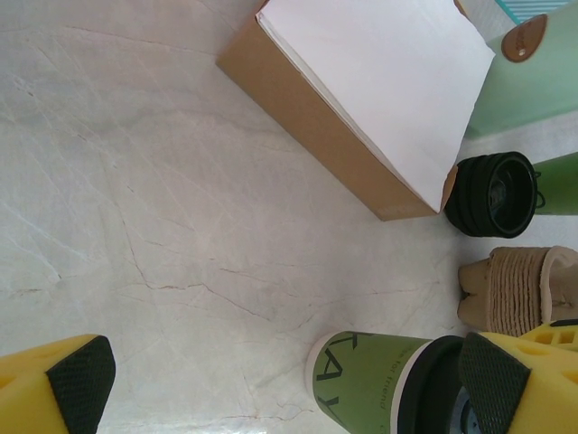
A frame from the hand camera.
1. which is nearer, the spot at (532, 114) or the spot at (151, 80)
spot at (151, 80)
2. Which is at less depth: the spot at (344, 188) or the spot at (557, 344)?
spot at (557, 344)
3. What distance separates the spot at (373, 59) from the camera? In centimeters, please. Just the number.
25.8
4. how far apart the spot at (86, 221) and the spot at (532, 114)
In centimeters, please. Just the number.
42.6
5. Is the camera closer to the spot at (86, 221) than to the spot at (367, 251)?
Yes.
